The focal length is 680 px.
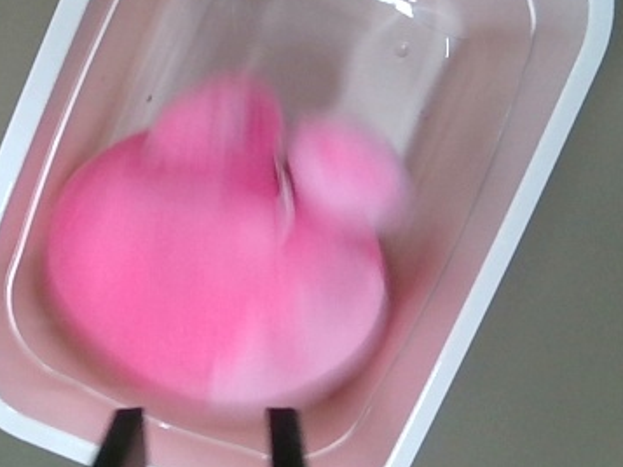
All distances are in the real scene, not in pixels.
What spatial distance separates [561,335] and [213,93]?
301mm

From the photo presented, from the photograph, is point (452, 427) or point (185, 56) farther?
point (452, 427)

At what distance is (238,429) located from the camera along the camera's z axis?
0.375 metres

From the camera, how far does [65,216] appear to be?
13.70 inches

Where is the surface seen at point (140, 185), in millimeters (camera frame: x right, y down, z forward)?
(-88, -25, 341)

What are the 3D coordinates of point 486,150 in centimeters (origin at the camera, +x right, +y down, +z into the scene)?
(9.8, -4.7, 39.1)

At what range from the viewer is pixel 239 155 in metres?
0.344

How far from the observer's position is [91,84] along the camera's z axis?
350 mm

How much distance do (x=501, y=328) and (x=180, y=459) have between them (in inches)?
9.85

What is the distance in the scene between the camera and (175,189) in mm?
340

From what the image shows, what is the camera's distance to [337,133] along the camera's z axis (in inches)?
14.09

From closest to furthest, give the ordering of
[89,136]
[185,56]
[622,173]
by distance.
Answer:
[89,136]
[185,56]
[622,173]

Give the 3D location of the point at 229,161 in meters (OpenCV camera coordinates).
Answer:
(-0.042, -0.037, 0.342)

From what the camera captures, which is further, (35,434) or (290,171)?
(290,171)

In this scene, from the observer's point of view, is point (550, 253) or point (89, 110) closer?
point (89, 110)

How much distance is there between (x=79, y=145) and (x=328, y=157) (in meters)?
0.140

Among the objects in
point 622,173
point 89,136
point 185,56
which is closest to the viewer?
point 89,136

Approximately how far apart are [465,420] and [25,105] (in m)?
0.362

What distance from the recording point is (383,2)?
438 millimetres

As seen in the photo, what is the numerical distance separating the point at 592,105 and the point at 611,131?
0.074 ft

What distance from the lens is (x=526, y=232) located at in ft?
1.559

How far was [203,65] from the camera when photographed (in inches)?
16.82

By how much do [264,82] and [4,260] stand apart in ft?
0.669
